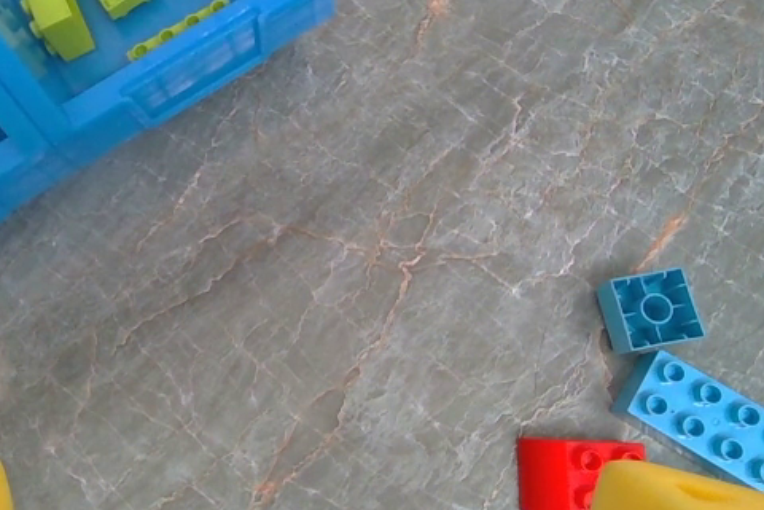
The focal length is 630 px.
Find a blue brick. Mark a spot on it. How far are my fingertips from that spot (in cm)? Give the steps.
Where the fingertips would meet: at (299, 488), depth: about 9.4 cm
Blue brick: at (736, 437), depth: about 25.7 cm
Ahead = object depth - fingertip depth = 25.7 - 9.4 = 16.3 cm
Right of the fingertips: about 18.3 cm
Down from the fingertips: about 4.0 cm
Straight-line distance = sqrt(ahead^2 + right^2 + down^2) = sqrt(16.3^2 + 18.3^2 + 4.0^2) = 24.8 cm
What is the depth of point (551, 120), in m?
0.320
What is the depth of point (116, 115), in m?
0.293
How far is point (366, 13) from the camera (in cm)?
34.7
